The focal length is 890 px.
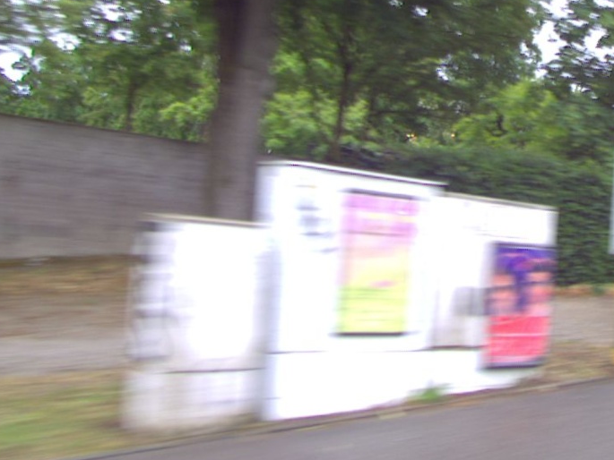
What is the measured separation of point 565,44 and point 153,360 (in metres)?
10.7

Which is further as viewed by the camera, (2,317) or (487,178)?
(487,178)

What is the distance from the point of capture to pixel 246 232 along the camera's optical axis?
17.2ft

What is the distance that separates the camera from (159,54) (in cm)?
2491

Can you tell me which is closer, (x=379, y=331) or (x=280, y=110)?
(x=379, y=331)

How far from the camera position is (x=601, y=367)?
7033 millimetres

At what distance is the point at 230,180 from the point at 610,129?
6.78 m

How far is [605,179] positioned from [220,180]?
56.0 feet

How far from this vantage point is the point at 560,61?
15315 millimetres

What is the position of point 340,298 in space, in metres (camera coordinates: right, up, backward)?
(0.22, -0.41, -5.54)

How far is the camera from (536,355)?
24.5 ft

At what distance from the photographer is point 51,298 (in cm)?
922

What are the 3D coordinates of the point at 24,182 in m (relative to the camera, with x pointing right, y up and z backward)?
(-3.44, 0.57, -11.73)

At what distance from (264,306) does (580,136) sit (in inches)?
383

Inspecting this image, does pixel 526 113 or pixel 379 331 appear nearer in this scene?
pixel 379 331

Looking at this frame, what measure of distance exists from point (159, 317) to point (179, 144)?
312 inches

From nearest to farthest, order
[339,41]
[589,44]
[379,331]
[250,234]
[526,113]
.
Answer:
[250,234]
[379,331]
[589,44]
[339,41]
[526,113]

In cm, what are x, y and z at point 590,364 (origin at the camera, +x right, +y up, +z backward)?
(235, -108, -714)

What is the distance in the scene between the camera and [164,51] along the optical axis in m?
25.4

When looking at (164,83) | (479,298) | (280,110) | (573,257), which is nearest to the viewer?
(479,298)

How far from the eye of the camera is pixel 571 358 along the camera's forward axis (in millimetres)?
7395

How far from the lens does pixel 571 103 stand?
13425 mm

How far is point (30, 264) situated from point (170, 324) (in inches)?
262
